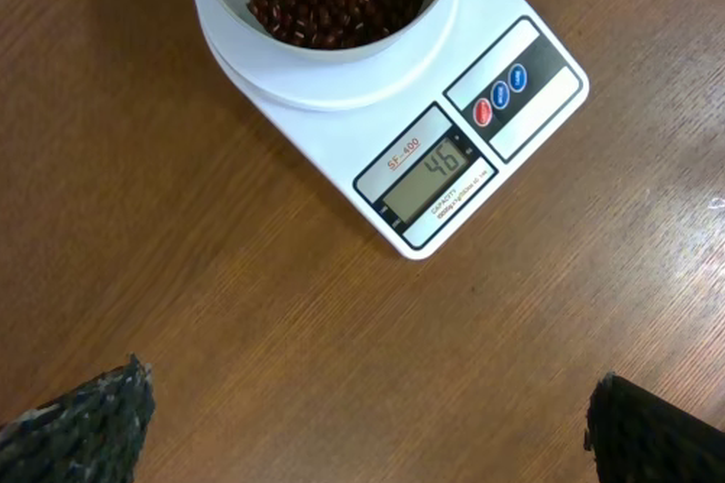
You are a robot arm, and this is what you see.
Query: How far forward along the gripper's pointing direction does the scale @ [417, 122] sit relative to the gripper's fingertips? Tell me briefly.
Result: 7.8 inches.
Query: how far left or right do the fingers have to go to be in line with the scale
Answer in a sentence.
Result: I'd say 0.9 inches to the right.
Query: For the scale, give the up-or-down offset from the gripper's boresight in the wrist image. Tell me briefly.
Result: Roughly 0.4 inches up.
